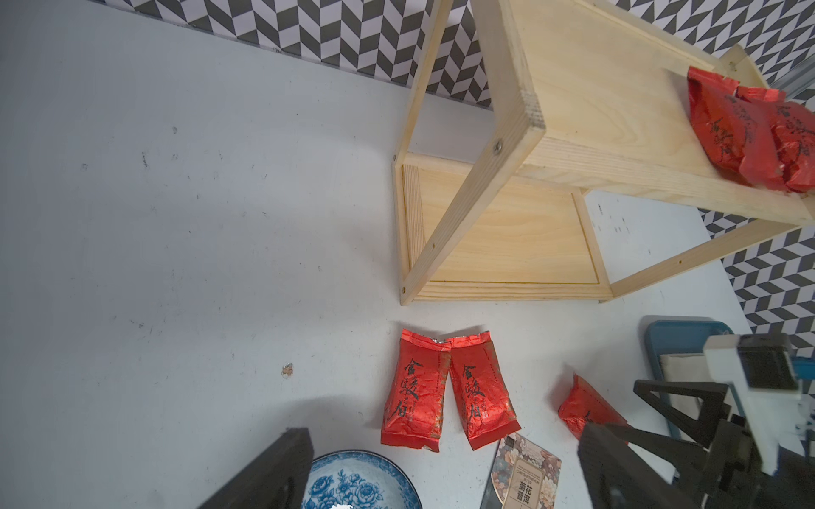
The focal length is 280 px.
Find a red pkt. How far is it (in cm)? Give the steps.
Pixel: (411, 419)
Opposite edges: (391, 386), (443, 394)
Span in pixels = sqrt((443 - 391)^2 + (394 - 386)^2) = 53 px
Real span ≈ 5.0 cm
Depth = focal length * real span / span in pixels = 280 * 5.0 / 53 = 26.4 cm
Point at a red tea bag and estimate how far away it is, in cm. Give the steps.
Pixel: (584, 407)
Opposite edges: (570, 430), (602, 397)
Span in pixels = sqrt((602 - 570)^2 + (430 - 397)^2) = 46 px
Real span ≈ 5.3 cm
Depth = focal length * real span / span in pixels = 280 * 5.3 / 46 = 32.3 cm
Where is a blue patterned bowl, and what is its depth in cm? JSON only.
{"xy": [358, 479], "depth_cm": 23.6}
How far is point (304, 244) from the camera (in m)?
0.302
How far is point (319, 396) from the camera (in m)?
0.261
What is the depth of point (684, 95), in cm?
24.1
